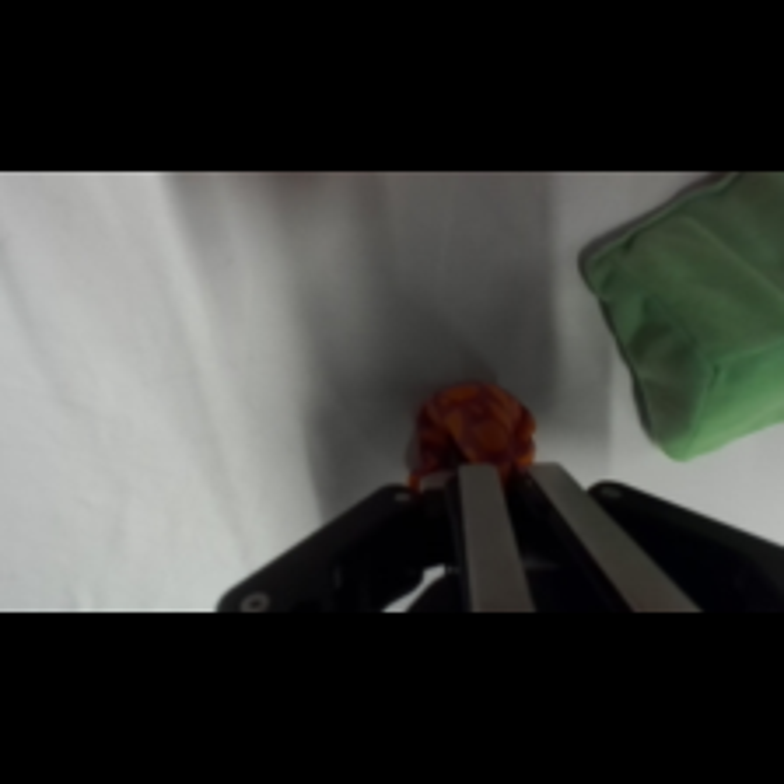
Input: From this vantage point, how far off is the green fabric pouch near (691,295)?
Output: Estimated at 145 millimetres.
